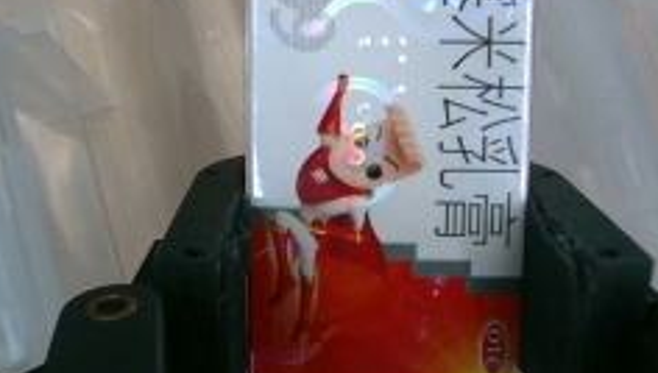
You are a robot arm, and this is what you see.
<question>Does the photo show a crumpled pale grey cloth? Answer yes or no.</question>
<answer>no</answer>
<question>Locate a carton and estimate the distance from the camera (inches). It may not be in the frame, in which case answer "skip".</question>
<answer>(386, 109), 3.4 in</answer>
